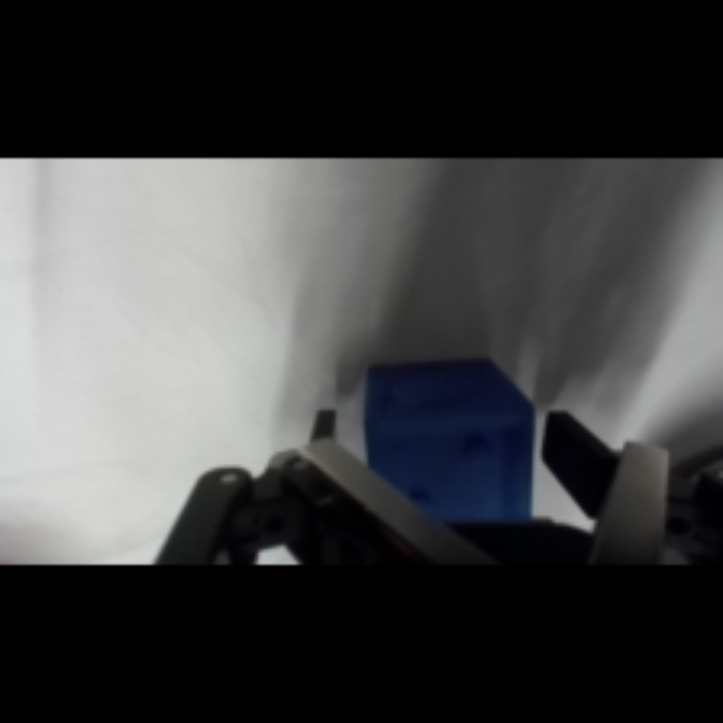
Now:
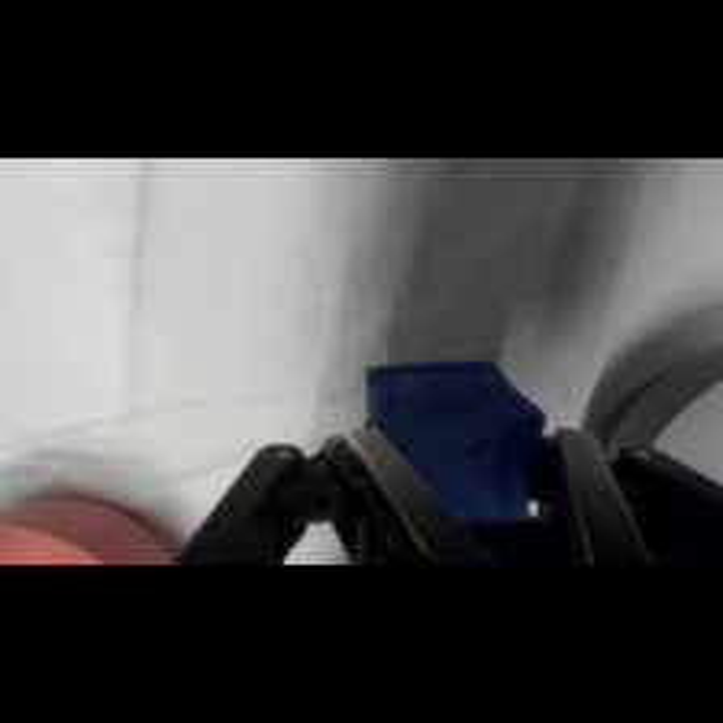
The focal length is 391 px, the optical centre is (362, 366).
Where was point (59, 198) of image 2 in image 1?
out of view
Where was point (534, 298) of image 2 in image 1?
[555, 353]
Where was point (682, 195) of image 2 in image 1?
out of view
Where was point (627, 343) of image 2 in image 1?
[669, 413]
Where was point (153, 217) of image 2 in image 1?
[51, 228]
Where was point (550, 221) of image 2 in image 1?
[583, 254]
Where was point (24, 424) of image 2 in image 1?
out of view
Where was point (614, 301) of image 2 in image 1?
[658, 361]
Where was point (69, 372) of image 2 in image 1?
out of view
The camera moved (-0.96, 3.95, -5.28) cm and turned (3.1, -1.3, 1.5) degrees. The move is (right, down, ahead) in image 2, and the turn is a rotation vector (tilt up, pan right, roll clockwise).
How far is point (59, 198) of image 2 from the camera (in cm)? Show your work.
In image 1: out of view, so can't triangulate
Estimated depth ≈ 22.6 cm
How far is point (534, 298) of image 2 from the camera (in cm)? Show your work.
In image 1: (555, 353)
Lens distortion: small
Without the rotation = (555, 353) rotated by (-3.1, 1.3, -1.5) degrees = (566, 369)
Parallax in y = 369 - 298 = 71 px
Pixels from centre = 369 - 366 = 3 px
Depth = (focal length × move down - pixels from centre × move ahead) / parallax = (391 × 3.95 - 3 × (-5.28)) / 71 = (1544.45 - (-15.84)) / 71 = 1560.29 / 71 = 22.0 cm
